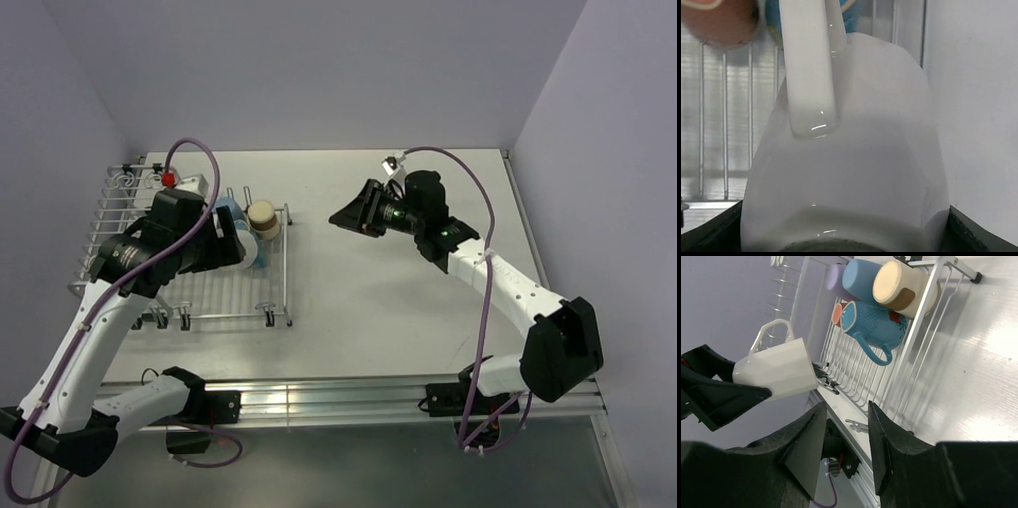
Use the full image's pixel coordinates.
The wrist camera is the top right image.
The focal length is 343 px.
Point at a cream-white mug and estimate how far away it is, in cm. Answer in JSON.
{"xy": [847, 157], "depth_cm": 10.2}
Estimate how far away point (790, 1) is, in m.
0.11
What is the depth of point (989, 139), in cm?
44.5
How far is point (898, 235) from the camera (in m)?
0.10
